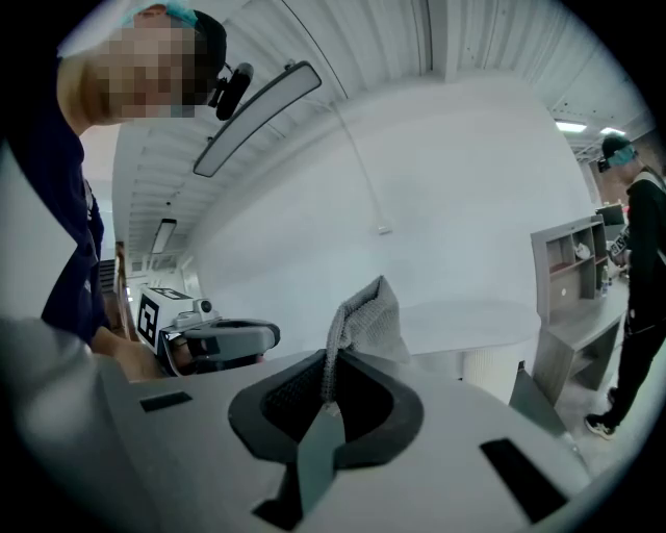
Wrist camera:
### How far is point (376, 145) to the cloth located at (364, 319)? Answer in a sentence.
It comes to 4.4 feet.

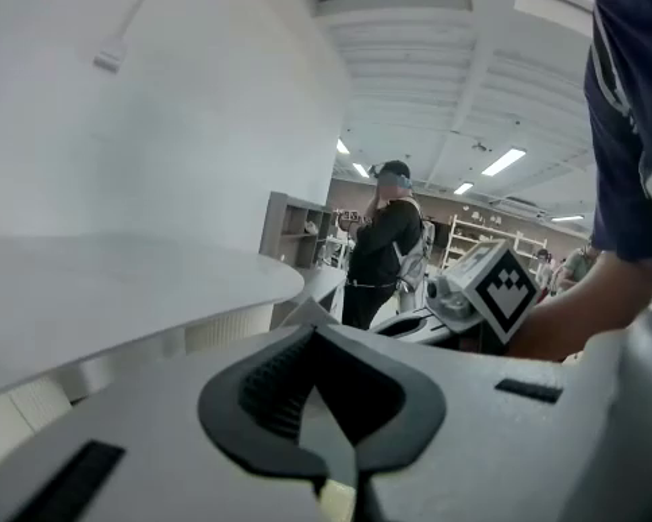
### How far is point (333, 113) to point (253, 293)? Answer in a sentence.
It comes to 6.2 feet.

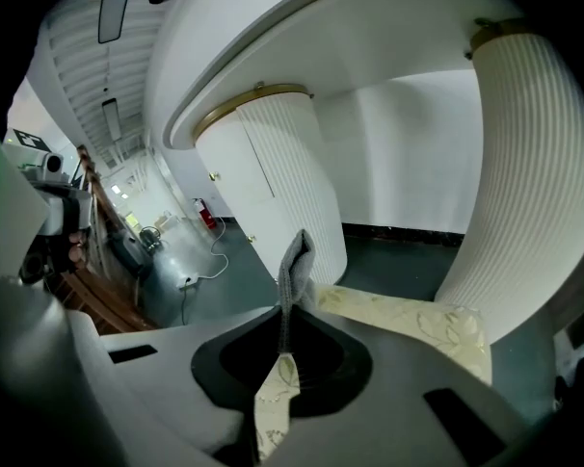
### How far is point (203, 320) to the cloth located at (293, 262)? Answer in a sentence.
It comes to 3.0 feet.

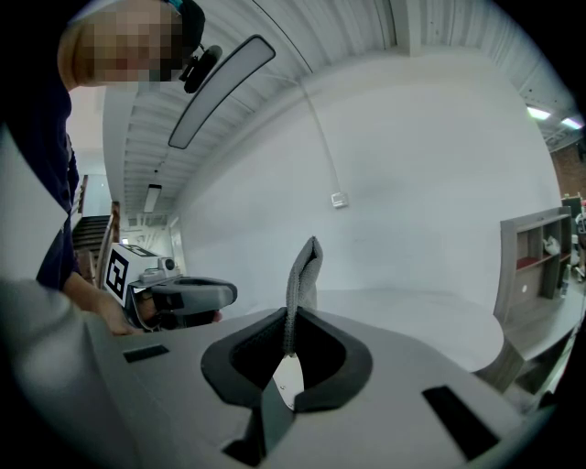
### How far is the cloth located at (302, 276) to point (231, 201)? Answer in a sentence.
It comes to 4.9 feet.

